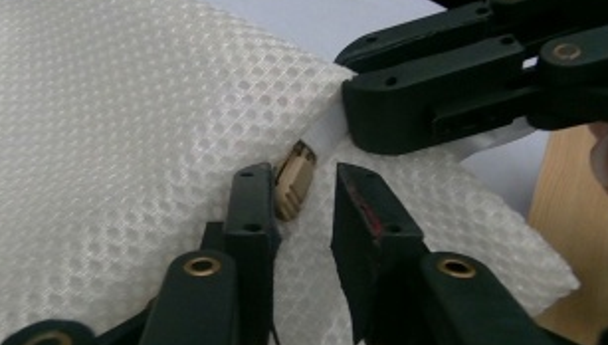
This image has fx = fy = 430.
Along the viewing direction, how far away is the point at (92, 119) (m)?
0.138 m
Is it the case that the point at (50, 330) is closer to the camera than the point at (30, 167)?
yes
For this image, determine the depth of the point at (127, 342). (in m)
0.062 m
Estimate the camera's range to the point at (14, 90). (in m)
0.147 m
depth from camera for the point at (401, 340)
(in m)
0.076 m
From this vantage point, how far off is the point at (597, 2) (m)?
0.126 m
